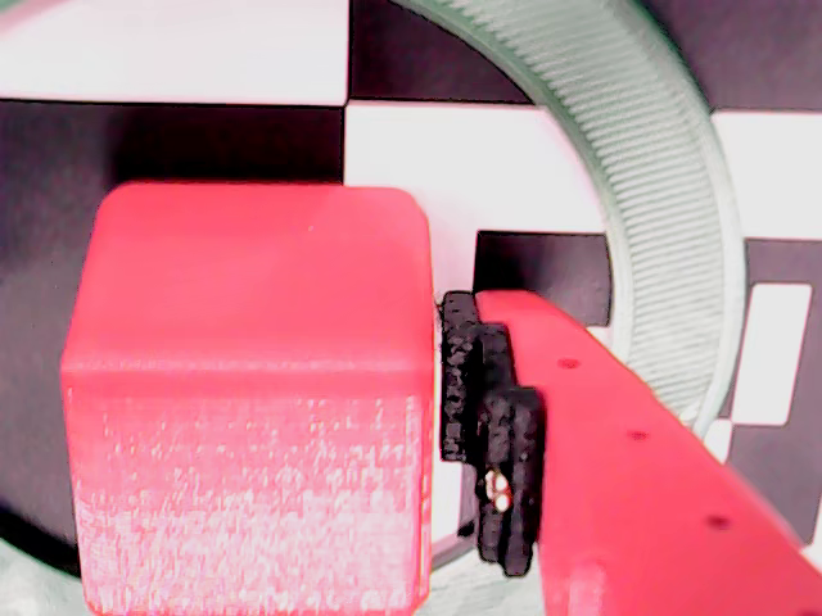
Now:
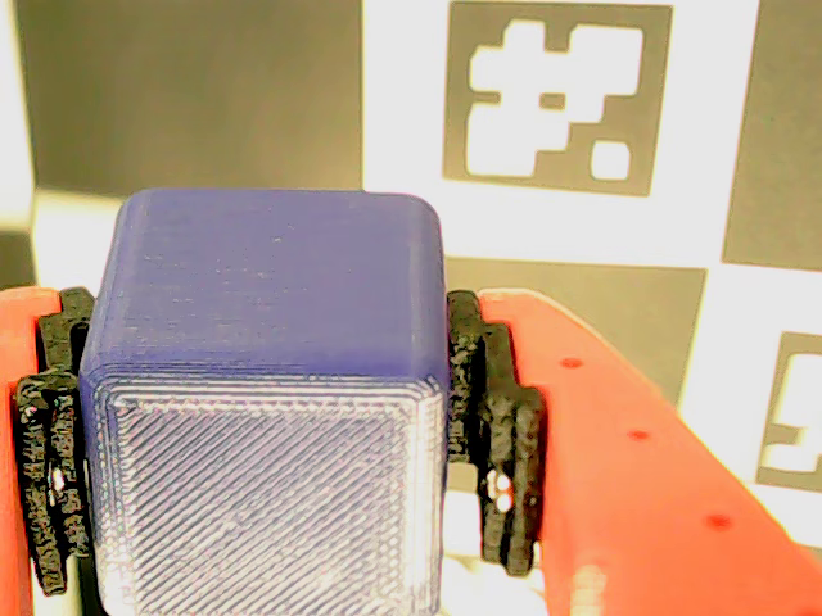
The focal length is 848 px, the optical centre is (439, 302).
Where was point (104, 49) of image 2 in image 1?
out of view
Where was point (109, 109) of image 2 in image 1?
out of view
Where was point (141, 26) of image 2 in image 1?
out of view
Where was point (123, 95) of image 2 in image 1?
out of view
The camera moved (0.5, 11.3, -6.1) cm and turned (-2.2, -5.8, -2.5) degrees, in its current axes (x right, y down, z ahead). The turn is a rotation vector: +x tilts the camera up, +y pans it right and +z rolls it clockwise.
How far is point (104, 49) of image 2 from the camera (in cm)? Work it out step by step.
In image 1: out of view, so can't triangulate
Depth by eye ≈ 27.9 cm
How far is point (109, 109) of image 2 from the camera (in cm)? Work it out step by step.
In image 1: out of view, so can't triangulate
Depth by eye ≈ 28.7 cm
